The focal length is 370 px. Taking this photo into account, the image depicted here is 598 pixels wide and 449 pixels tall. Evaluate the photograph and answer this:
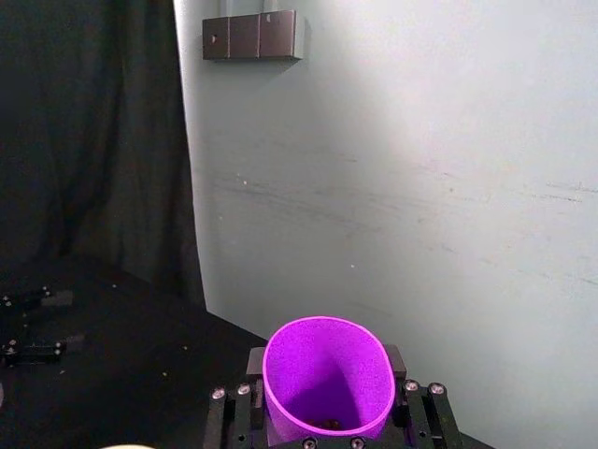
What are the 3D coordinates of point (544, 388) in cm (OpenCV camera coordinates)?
(45.2, 30.1, 66.9)

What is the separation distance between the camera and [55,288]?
72.8cm

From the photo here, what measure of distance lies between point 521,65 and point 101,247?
97.8 cm

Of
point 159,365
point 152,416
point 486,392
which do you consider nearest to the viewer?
point 152,416

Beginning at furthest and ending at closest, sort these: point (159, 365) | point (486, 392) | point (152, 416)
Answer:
point (486, 392) > point (159, 365) > point (152, 416)

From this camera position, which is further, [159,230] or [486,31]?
[159,230]

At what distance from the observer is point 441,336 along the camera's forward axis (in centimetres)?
75.4

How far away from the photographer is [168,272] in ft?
3.306

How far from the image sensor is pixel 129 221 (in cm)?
95.9

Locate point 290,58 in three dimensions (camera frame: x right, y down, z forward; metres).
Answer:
(-0.018, -0.358, 0.788)

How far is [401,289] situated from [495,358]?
0.216m

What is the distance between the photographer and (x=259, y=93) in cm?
86.7

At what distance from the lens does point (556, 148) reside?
0.578 m

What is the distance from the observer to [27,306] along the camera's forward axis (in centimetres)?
44.7

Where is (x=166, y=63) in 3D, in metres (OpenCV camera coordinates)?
(-0.313, -0.385, 0.870)

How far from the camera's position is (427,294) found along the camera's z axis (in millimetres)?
749

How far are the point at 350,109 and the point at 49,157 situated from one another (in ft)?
2.185

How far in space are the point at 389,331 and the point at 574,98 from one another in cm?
54.9

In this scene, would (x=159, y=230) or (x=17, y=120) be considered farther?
(x=159, y=230)

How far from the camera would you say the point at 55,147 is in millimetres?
807

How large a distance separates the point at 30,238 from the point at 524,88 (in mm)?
1023

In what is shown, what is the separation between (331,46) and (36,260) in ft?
2.643

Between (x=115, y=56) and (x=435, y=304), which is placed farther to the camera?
(x=115, y=56)
